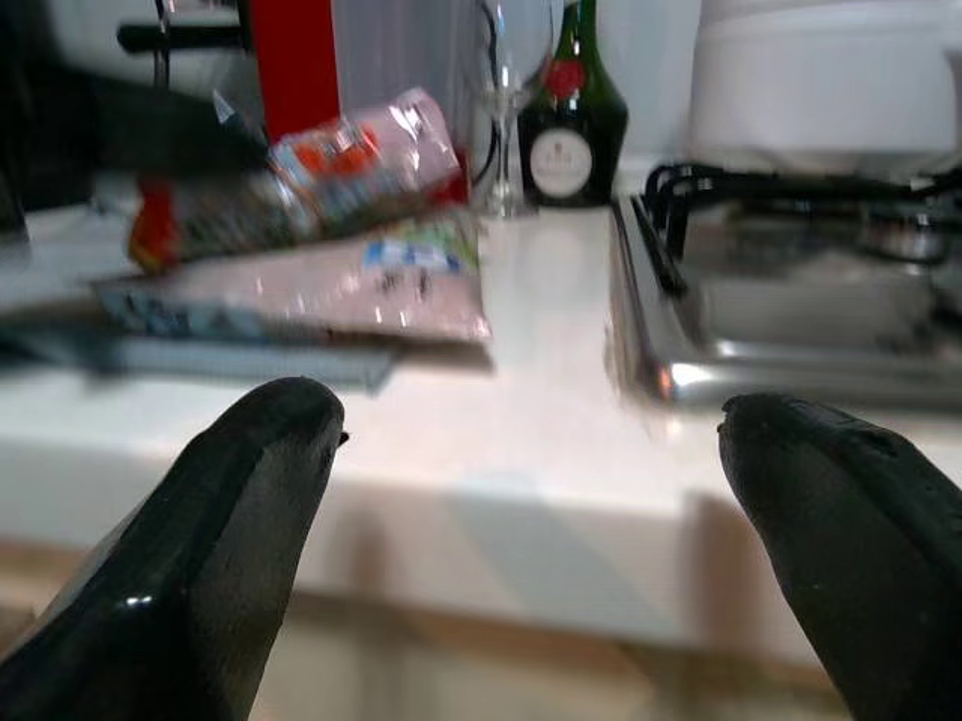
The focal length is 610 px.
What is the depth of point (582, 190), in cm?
53.2
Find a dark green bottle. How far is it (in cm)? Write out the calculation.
Position in the image: (573, 126)
Opposite edges: (531, 103), (624, 103)
Span in the image = 624 − 531 = 93 px
True span ≈ 8.3 cm
Depth = focal length × true span / span in the image = 610 × 8.3 / 93 = 54.4 cm
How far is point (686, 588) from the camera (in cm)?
12.5
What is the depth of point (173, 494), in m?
0.064
